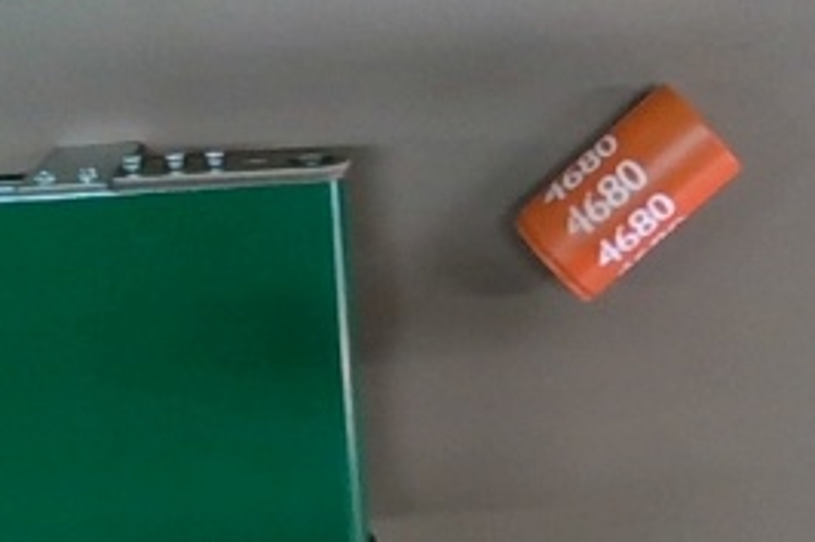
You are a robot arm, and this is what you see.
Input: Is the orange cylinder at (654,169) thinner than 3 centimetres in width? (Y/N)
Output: N
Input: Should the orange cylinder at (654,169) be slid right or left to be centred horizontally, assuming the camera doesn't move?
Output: left
